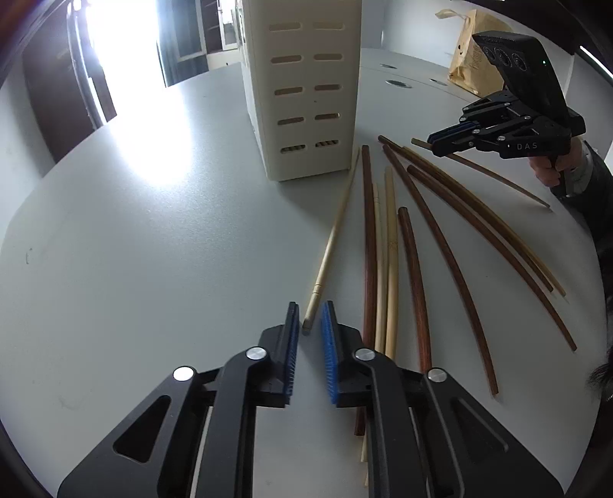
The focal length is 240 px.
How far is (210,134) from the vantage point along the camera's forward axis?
263mm

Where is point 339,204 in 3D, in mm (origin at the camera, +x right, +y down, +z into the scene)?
(22, -37, 179)

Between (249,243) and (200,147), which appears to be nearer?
(249,243)

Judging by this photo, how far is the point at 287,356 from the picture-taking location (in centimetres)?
8.1

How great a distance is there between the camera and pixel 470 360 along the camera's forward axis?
0.11 meters

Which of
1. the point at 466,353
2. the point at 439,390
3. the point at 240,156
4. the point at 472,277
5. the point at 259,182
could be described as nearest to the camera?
the point at 439,390

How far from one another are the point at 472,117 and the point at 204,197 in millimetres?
276

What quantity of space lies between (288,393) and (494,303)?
0.499 ft

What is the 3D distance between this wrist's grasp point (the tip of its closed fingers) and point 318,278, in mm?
22

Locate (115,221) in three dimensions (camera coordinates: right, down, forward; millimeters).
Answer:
(-198, -32, 176)

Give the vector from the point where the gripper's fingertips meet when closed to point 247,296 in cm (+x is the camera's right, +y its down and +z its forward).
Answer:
(-3.8, -0.9, 0.5)

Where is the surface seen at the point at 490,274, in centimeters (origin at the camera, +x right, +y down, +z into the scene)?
(14.0, 1.7, 14.2)

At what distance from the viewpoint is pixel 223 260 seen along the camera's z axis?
15.0 centimetres

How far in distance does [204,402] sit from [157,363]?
0.07m

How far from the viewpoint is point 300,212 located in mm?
175

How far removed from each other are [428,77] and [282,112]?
32.04 inches

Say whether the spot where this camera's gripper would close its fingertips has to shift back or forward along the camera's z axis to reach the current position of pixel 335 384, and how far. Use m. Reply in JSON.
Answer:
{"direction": "back", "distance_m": 0.061}

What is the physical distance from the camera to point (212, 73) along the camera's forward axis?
0.57 m

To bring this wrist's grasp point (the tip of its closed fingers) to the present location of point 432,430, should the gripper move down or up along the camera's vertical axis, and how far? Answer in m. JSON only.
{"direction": "down", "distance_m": 0.019}

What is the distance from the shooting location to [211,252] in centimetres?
15.4

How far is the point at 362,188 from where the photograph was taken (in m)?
0.19

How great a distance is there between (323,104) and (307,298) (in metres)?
0.14

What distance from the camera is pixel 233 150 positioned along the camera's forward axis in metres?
0.23

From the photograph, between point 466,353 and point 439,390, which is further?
point 466,353

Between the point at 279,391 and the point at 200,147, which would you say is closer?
the point at 279,391

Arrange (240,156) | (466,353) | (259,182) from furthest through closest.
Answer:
1. (240,156)
2. (259,182)
3. (466,353)
